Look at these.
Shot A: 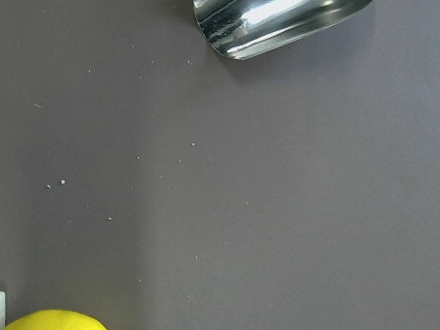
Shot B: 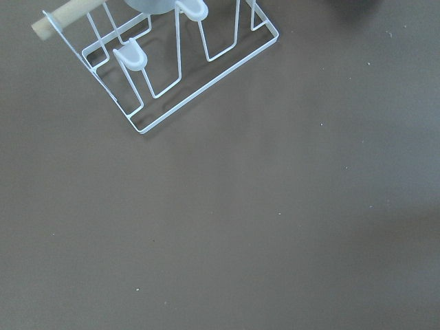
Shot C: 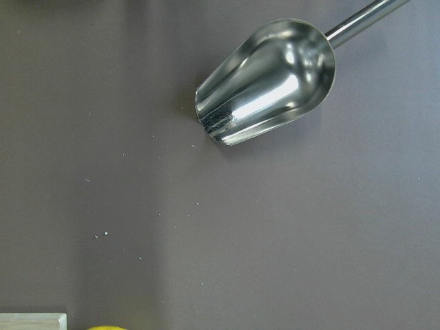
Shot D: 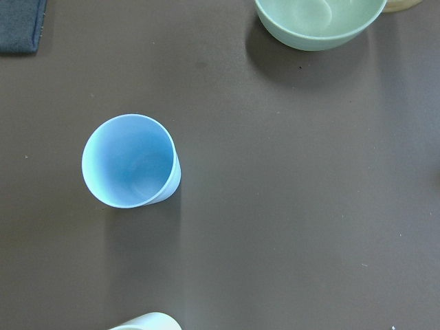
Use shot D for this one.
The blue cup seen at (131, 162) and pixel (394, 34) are 32.2cm apart.
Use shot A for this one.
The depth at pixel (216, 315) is 35.6cm.
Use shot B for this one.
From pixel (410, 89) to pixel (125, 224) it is 42.3cm.
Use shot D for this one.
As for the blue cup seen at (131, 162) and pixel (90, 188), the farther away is the blue cup seen at (131, 162).
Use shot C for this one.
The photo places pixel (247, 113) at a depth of 32.7cm.
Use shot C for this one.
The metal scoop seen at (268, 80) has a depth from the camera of 32.4cm.
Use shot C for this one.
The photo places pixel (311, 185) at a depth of 35.4cm.
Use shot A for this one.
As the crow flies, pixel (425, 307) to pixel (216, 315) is 16.6cm.
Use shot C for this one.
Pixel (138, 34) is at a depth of 34.7cm.
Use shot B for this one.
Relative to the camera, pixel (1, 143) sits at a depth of 40.2cm.
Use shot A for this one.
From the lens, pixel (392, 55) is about 34.1cm away.
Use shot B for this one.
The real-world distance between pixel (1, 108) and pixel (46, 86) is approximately 6.4cm.
